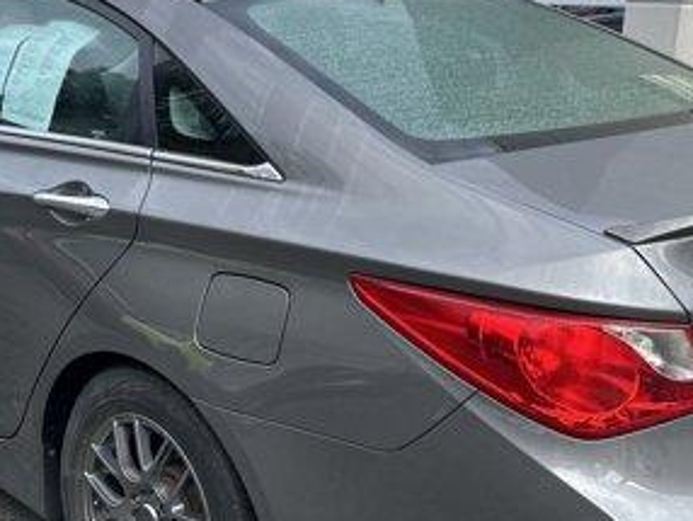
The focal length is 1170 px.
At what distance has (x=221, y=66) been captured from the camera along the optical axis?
2.47 m

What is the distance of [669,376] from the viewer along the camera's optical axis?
1.92m

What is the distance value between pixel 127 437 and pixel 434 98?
1005mm

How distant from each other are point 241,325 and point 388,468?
1.36ft

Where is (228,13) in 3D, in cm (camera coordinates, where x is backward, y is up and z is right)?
(-262, 56, -27)

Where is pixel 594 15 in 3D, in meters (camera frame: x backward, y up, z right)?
(-11.33, 2.33, 2.35)

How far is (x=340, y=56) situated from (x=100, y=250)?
675 mm

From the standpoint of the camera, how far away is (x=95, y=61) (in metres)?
2.79

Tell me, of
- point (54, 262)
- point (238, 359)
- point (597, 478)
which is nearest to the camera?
point (597, 478)

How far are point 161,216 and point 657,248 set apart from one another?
3.33ft

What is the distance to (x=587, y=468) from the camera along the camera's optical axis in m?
1.89

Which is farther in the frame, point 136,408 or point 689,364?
point 136,408

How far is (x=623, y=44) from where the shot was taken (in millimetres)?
3291

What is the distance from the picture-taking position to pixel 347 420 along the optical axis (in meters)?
2.07

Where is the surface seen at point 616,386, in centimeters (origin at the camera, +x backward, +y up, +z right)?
(-190, -20, 43)

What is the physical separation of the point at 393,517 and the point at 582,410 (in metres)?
0.39

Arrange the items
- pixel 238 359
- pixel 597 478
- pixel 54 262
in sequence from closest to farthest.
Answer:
pixel 597 478 → pixel 238 359 → pixel 54 262

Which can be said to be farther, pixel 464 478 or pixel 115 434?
pixel 115 434

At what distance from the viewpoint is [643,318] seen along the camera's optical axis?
1.89 meters

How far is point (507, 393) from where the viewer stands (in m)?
1.92

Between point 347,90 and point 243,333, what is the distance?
1.81 feet

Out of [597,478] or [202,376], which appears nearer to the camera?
[597,478]

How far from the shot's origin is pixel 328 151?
2.24m
